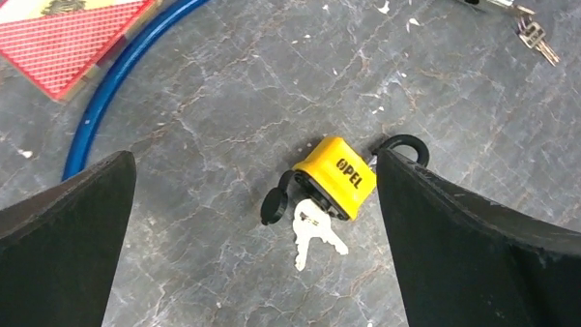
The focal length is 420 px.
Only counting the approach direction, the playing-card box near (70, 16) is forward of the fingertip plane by 0.13 metres.
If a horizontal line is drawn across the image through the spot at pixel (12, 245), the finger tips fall above it.
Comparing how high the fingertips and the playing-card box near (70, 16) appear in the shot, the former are lower.
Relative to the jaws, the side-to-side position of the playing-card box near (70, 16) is 0.11 metres to the left.
